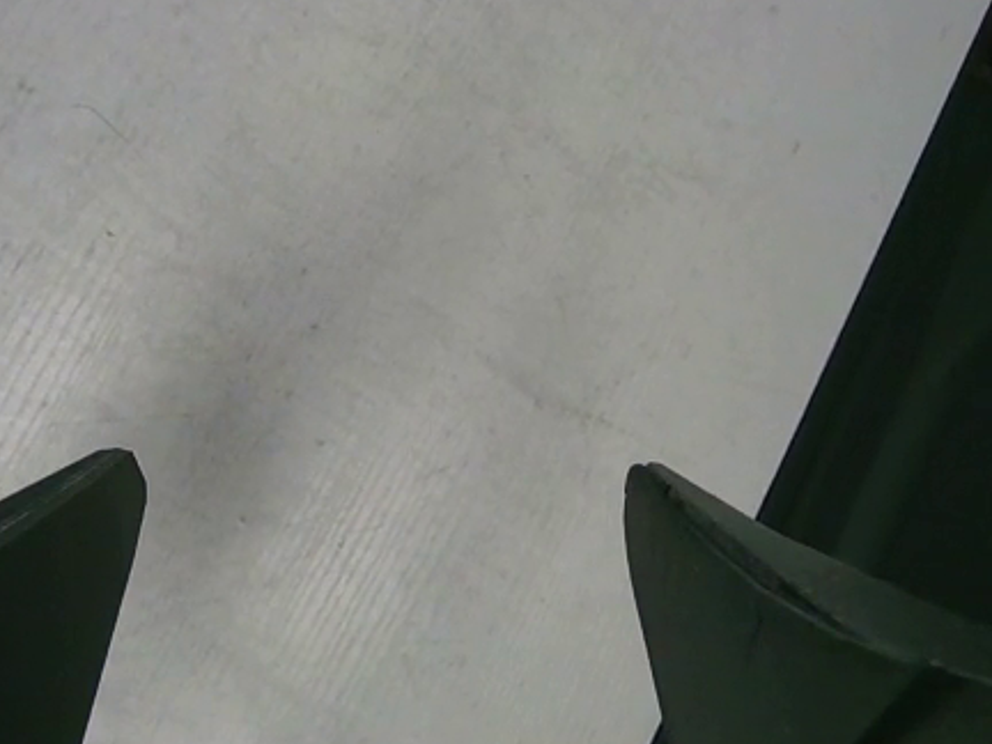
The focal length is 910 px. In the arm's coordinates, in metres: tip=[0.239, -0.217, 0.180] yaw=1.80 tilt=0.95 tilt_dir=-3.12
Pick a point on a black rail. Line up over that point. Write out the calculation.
Black rail: at (965, 412)
Where the gripper would land: (263, 441)
Offset right in the image ≈ 0.308 m
Offset up in the image ≈ 0.012 m
Image right, in the arm's axes = (cos(yaw), sin(yaw)) = (cos(1.80), sin(1.80)) = (-0.227, 0.974)
Image up, in the arm's axes = (-sin(yaw), cos(yaw)) = (-0.974, -0.227)
Move = offset right × image right + offset up × image up = 0.308 × (-0.227, 0.974) + 0.012 × (-0.974, -0.227) = (-0.082, 0.297) m
New position = tip + move = (0.239, -0.217) + (-0.082, 0.297) = (0.157, 0.080) m
Length of the move = √((-0.082)² + 0.297²) = 0.308 m
Lined up before moving (within 0.02 m)? 0.308 ≥ 0.02, so no
